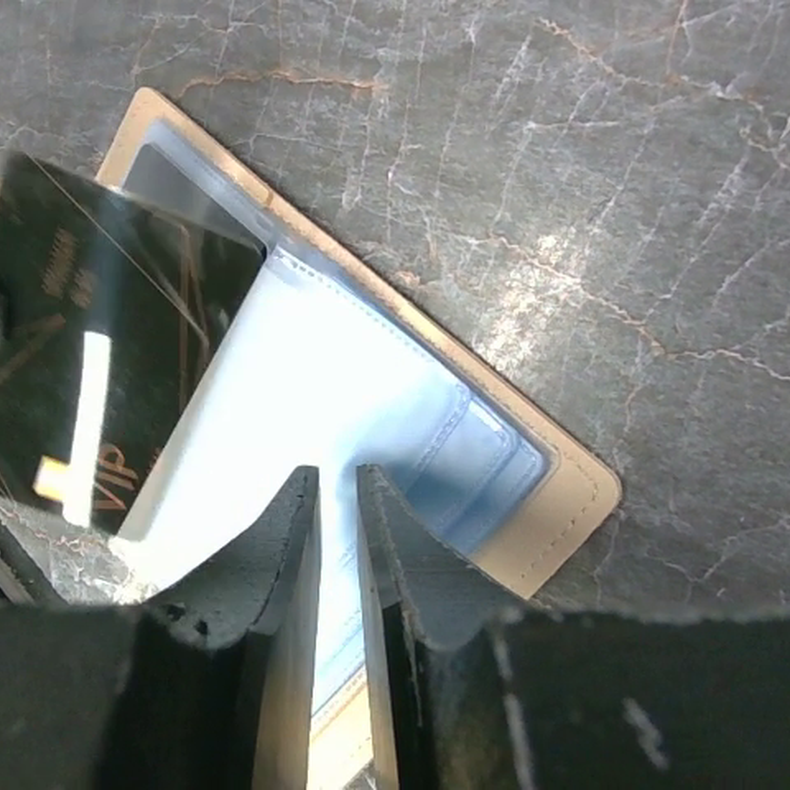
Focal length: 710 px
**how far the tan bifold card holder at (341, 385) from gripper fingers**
2 centimeters

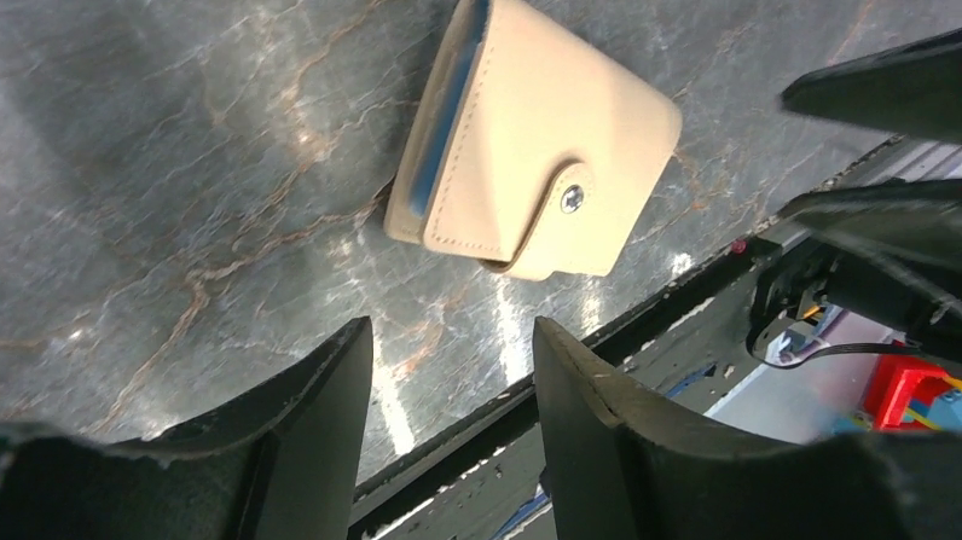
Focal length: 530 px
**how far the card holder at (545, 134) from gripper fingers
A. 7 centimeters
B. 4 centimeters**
A. 7 centimeters

